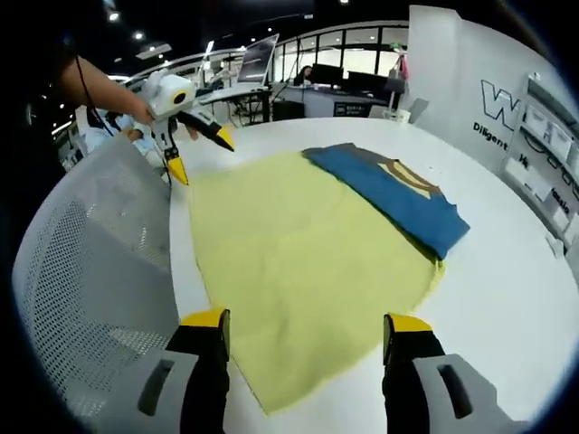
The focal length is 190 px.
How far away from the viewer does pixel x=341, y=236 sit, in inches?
approximately 9.0 inches
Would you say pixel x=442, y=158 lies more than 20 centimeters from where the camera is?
yes
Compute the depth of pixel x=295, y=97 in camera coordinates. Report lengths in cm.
approximately 235.2 centimeters
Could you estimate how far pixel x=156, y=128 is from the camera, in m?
approximately 0.220 meters
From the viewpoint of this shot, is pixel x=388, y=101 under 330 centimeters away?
yes
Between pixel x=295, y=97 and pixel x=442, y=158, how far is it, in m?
approximately 2.542 meters
